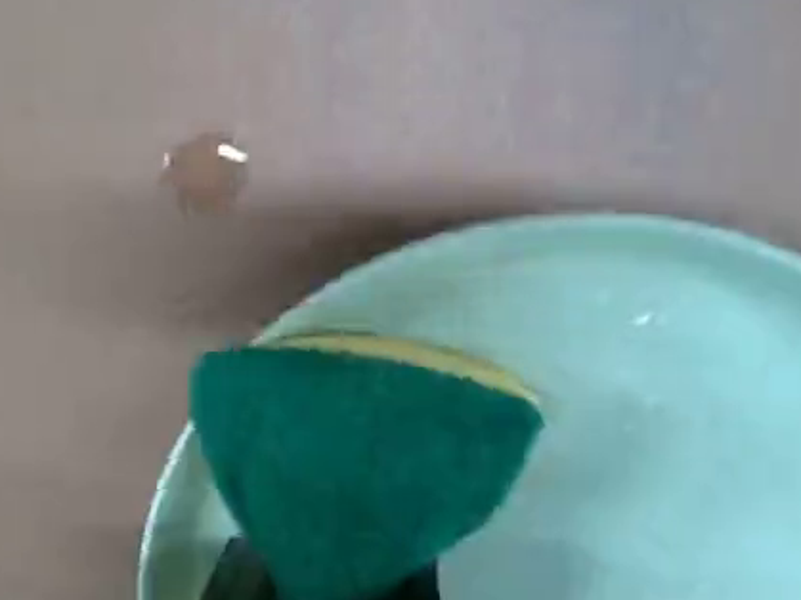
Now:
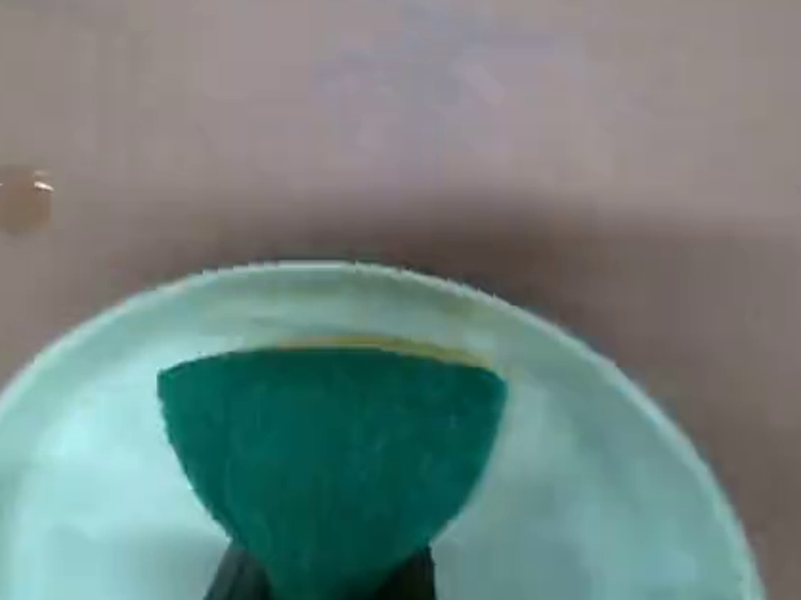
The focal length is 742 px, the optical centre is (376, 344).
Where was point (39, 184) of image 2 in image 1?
[227, 153]
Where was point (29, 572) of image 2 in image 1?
hidden
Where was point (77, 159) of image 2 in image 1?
[273, 124]
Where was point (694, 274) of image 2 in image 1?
out of view
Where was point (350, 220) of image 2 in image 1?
[572, 177]
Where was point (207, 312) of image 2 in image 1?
[429, 279]
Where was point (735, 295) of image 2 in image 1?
out of view
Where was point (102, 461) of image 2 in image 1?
hidden
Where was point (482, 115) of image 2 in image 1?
[718, 58]
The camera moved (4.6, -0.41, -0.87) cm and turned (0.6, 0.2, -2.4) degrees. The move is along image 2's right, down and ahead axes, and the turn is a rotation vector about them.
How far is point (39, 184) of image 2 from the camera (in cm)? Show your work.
Match in image 1: (227, 153)
Lens distortion: small
Corrected for the turn = (227, 153) rotated by (-0.6, -0.2, 2.4) degrees = (233, 155)
Parallax in x = 233 - 39 = 194 px
Pixels from centre = 233 - 376 = -143 px
Depth = (focal length * move right - pixels from centre * move ahead) / parallax = (742 * 4.6 - (-143) * (-0.87)) / 194 = (3413.2 - 124.41) / 194 = 3288.79 / 194 = 17.0 cm
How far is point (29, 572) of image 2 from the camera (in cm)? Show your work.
Match in image 1: hidden, so can't triangulate
Depth: about 17.7 cm
